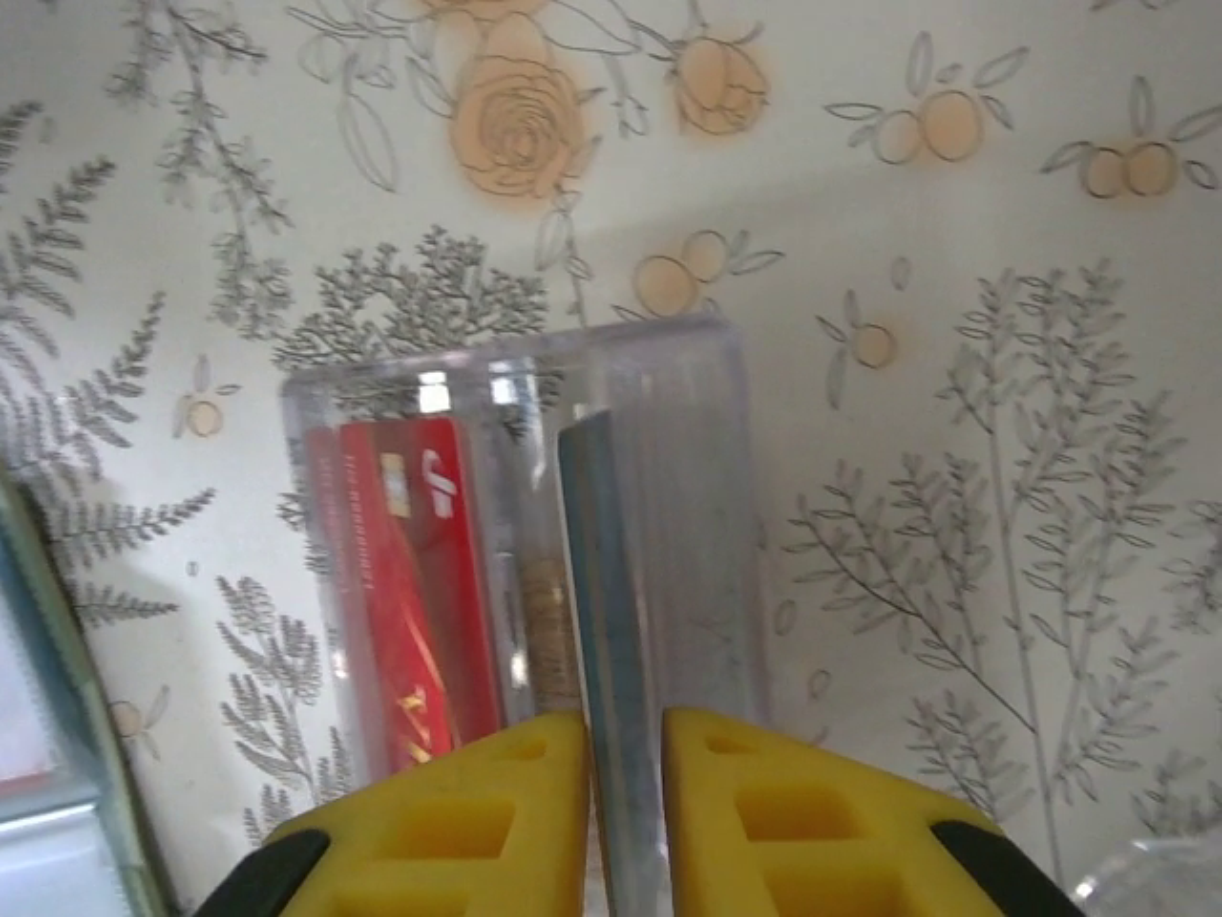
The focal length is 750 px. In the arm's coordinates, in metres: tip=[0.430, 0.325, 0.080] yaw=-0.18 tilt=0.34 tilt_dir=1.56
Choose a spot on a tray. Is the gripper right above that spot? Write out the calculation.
Tray: at (669, 411)
Going straight down, the gripper lands at: (638, 608)
Error right in the image ≈ 0.007 m
Error up in the image ≈ 0.039 m
Image right, in the arm's axes = (cos(yaw), sin(yaw)) = (cos(-0.18), sin(-0.18)) = (0.984, -0.179)
Image up, in the arm's axes = (-sin(yaw), cos(yaw)) = (0.179, 0.984)
Move = error right × image right + error up × image up = 0.007 × (0.984, -0.179) + 0.039 × (0.179, 0.984) = (0.014, 0.037) m
Goal = tip + move = (0.430, 0.325) + (0.014, 0.037) = (0.444, 0.362) m
Distance to move = √(0.014² + 0.037²) = 0.040 m
Lined up (within 0.02 m)? 0.040 ≥ 0.02, so no
